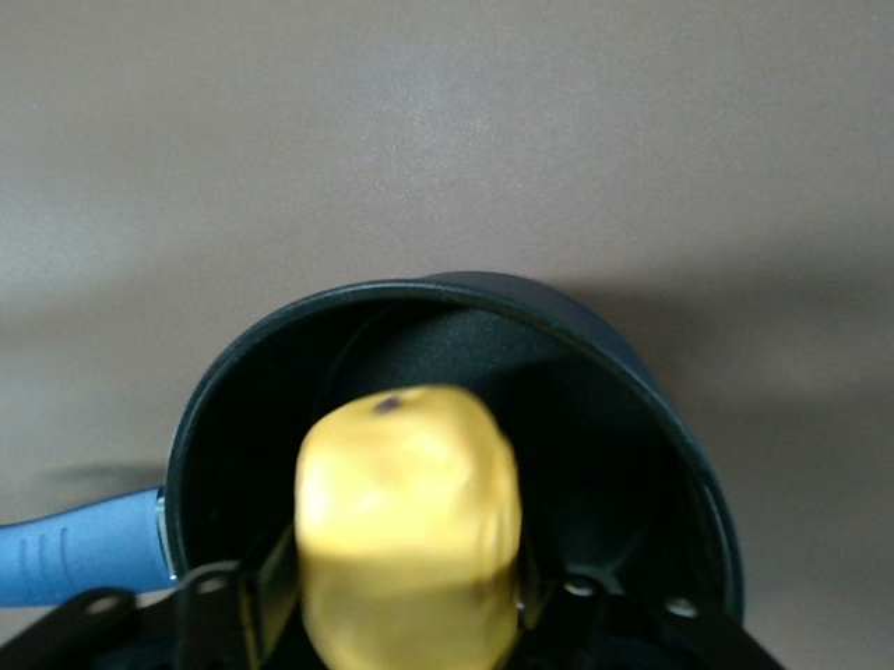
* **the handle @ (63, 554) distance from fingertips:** 12 centimeters
